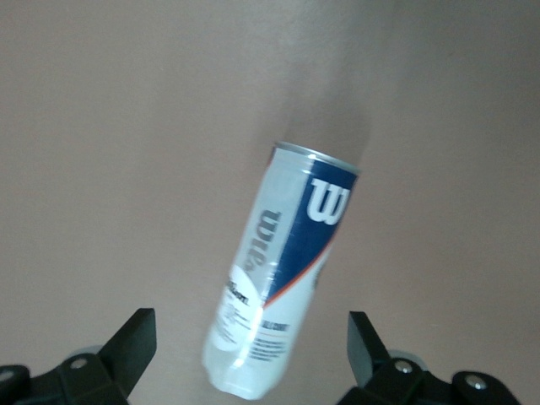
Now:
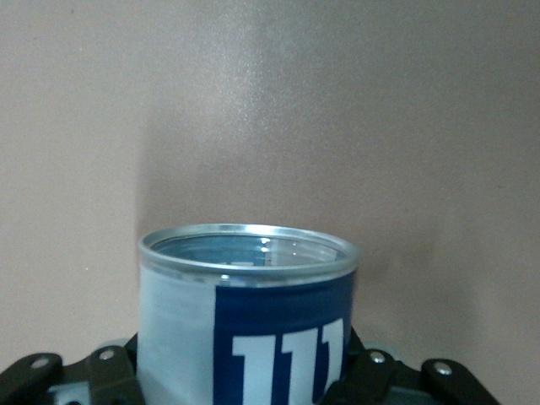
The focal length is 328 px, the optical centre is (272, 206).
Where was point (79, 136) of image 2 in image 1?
[237, 87]
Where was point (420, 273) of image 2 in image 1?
[380, 202]
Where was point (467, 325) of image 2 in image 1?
[395, 232]
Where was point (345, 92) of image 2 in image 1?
[372, 107]
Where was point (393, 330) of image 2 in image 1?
[360, 226]
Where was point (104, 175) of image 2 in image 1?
[243, 110]
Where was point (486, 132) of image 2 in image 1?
[429, 145]
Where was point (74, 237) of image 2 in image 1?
[217, 137]
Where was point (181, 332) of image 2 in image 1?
[291, 177]
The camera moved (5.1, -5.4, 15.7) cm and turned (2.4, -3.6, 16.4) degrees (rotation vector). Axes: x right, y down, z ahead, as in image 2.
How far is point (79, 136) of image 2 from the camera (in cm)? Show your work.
Match in image 1: (237, 87)
Lens distortion: small
With the camera's turn undone = (237, 87) rotated by (-2.4, 3.6, -16.4) degrees = (228, 114)
Parallax in x = 228 - 79 = 149 px
Pixels from centre = 228 - 272 = -44 px
Depth = (focal length * move right - pixels from centre * move ahead) / parallax = (328 * 5.1 - (-44) * 15.7) / 149 = (1672.8 - (-690.8)) / 149 = 2363.6 / 149 = 15.9 cm
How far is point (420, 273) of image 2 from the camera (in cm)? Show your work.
Match in image 1: (380, 202)
Lens distortion: small
With the camera's turn undone = (380, 202) rotated by (-2.4, 3.6, -16.4) degrees = (399, 182)
Parallax in y = 182 - 273 = -91 px
Pixels from centre = 182 - 206 = -24 px
Depth = (focal length * move down - pixels from centre * move ahead) / parallax = (328 * (-5.4) - (-24) * 15.7) / (-91) = (-1771.2 - (-376.8)) / (-91) = -1394.4 / (-91) = 15.3 cm
